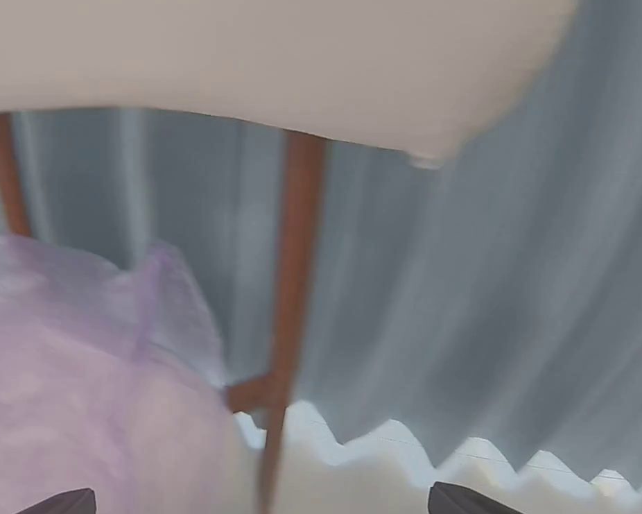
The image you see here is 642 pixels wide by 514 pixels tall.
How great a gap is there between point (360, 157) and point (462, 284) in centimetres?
24.7

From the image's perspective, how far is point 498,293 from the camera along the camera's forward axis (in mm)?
514

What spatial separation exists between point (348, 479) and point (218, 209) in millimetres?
564

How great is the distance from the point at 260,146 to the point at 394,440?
0.62m

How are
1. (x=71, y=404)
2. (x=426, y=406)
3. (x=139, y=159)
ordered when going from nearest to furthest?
(x=71, y=404) < (x=139, y=159) < (x=426, y=406)

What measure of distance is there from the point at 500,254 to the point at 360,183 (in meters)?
0.23

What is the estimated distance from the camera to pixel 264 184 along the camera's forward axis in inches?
17.56

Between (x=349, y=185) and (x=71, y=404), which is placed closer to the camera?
(x=71, y=404)

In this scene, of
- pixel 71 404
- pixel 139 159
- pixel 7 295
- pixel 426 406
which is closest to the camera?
pixel 71 404

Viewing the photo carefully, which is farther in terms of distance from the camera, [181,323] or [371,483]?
[371,483]

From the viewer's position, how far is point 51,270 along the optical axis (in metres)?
0.25

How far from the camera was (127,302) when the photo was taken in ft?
0.81

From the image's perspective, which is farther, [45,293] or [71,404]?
[45,293]

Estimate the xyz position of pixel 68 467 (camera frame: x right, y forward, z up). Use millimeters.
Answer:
(-138, 145, -115)

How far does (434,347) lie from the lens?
603mm

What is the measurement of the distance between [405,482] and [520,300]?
17.63 inches

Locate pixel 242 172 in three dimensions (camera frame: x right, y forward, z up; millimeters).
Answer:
(-98, 451, 110)

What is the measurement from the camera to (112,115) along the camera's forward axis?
401 millimetres

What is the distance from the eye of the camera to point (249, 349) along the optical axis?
1.801 ft

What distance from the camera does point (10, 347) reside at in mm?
188

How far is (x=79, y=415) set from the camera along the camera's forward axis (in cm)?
17.0

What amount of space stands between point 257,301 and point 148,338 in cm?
28.2

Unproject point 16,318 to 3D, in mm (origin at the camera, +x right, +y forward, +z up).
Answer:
(-224, 204, -39)
